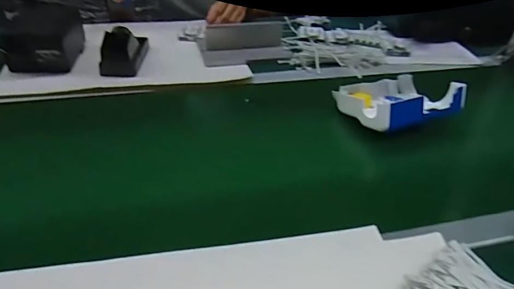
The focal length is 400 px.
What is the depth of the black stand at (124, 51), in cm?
80.4
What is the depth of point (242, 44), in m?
0.883
